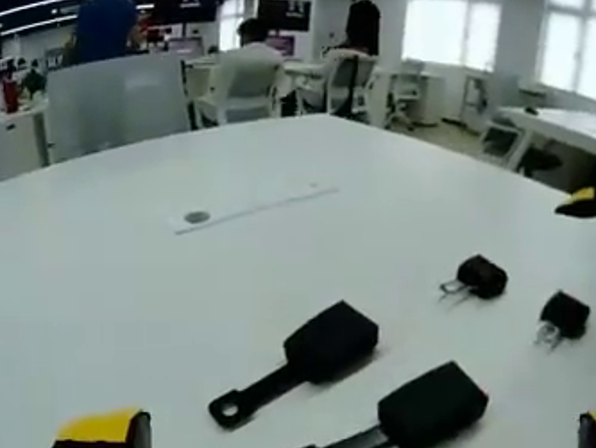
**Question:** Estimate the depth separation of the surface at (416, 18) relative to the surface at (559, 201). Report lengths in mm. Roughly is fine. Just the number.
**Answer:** 4045

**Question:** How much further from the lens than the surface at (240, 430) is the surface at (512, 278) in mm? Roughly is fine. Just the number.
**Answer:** 157

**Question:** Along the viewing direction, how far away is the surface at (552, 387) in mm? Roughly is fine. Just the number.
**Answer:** 259

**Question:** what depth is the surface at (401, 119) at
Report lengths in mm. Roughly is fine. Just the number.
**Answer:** 4330

